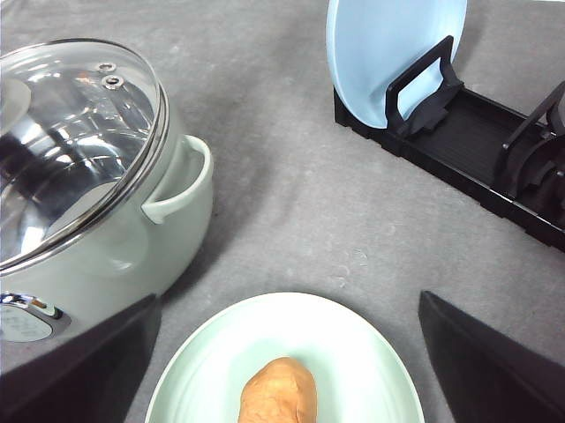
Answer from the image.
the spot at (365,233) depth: 390 millimetres.
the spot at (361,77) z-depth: 406 millimetres.
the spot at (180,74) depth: 570 millimetres.
